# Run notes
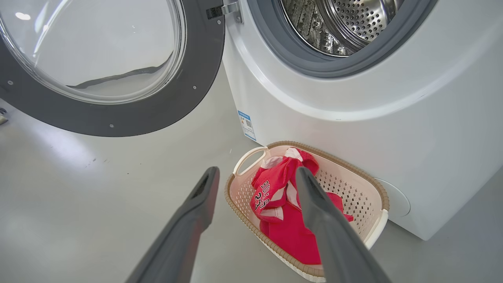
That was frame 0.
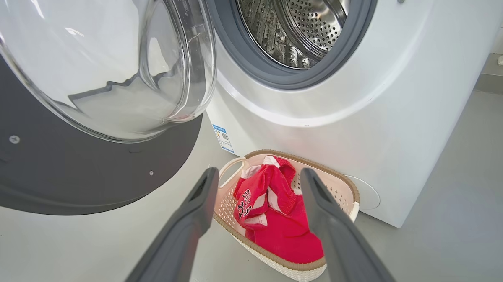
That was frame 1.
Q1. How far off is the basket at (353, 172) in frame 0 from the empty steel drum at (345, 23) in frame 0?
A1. roughly 48cm

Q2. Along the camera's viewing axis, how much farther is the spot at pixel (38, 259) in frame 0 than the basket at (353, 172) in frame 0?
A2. roughly 15cm

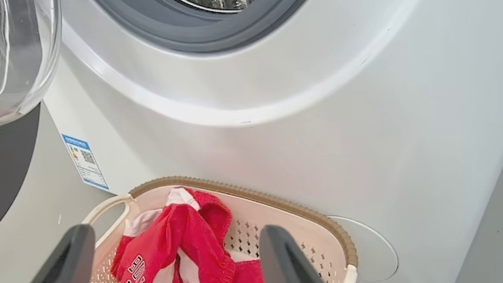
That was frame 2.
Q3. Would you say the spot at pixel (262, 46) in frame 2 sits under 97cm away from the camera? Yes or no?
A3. yes

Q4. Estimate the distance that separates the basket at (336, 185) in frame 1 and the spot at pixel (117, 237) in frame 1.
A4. roughly 63cm

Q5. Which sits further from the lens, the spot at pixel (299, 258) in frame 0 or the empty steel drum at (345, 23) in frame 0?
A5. the empty steel drum at (345, 23) in frame 0

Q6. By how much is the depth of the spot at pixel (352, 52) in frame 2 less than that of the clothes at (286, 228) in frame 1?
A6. 6cm

